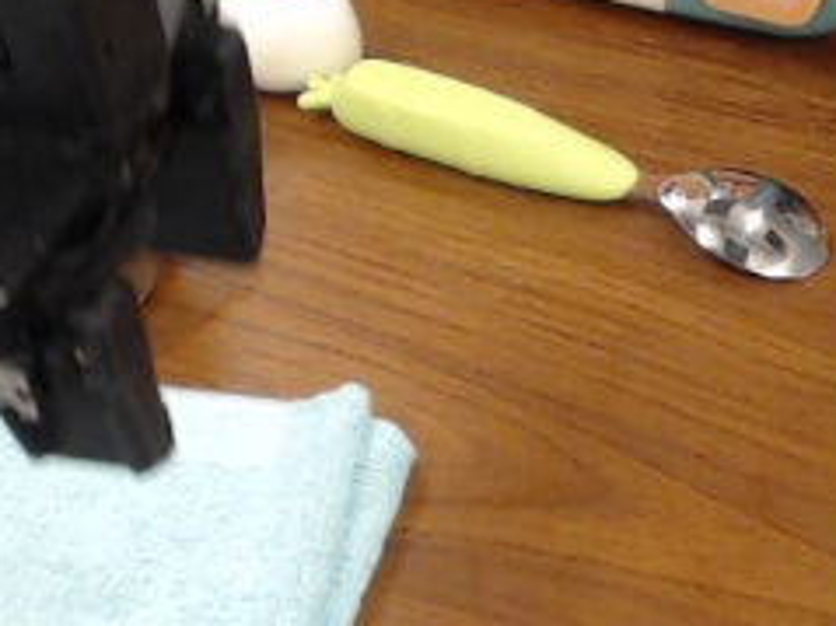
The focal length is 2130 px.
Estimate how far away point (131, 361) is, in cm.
36.1
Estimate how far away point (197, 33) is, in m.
0.394
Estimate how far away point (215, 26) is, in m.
0.396
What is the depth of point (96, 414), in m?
0.361
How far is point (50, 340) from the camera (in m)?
0.349
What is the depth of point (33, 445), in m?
0.382
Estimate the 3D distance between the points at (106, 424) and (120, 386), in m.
0.010
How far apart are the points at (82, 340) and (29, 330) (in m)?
0.009
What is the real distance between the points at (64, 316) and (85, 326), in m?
0.004
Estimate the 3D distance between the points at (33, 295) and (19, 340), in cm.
0.8
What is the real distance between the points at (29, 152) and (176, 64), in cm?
5.2
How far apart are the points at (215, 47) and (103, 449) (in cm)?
7.7
